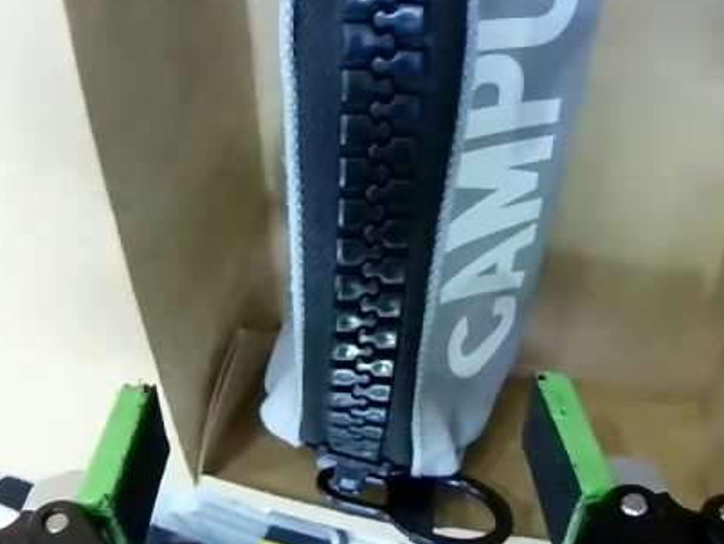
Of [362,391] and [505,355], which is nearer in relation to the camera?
[362,391]

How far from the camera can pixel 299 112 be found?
0.115 meters

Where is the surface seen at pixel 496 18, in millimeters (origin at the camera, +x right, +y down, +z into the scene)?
(32, -58, 143)

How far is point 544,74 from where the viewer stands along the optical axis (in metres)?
0.160

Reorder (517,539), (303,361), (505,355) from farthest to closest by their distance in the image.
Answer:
(505,355) → (517,539) → (303,361)

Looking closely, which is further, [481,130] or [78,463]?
[78,463]

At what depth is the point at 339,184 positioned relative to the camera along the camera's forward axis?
4.78 inches

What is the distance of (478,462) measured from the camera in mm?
227

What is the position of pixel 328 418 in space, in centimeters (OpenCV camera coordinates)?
(-0.8, 3.7, 16.2)

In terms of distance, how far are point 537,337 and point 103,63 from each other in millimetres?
183

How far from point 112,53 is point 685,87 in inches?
6.27

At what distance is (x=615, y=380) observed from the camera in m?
0.248

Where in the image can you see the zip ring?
(443, 507)

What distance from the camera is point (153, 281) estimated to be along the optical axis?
174mm

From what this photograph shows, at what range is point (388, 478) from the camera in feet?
0.587

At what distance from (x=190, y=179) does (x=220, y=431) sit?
0.297 feet

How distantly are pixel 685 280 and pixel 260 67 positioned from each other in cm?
16.5

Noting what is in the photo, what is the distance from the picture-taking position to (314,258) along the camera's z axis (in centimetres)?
13.2
